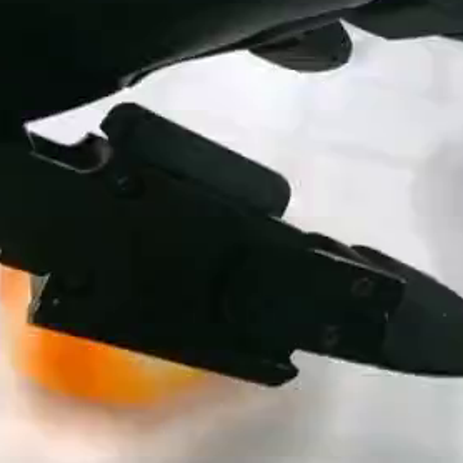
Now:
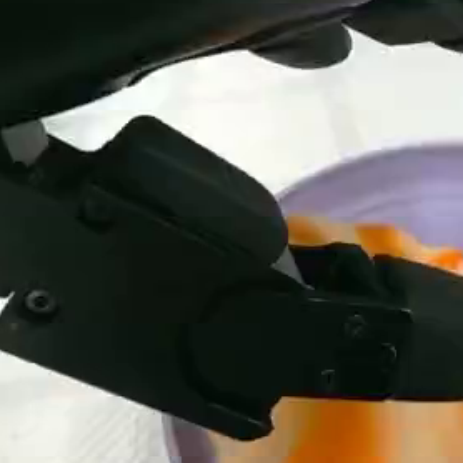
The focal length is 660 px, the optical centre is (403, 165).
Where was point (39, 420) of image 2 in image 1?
[362, 172]
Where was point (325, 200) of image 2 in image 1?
out of view
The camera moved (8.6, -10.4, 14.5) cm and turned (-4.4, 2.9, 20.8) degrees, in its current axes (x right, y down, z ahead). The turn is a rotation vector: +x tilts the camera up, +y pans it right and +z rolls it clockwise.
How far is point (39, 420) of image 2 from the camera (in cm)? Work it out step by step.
In image 1: (362, 172)
Lens distortion: too large to triangulate
Depth by eye ≈ 23.2 cm
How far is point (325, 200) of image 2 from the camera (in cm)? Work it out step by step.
In image 1: out of view, so can't triangulate
Depth by eye ≈ 28.5 cm
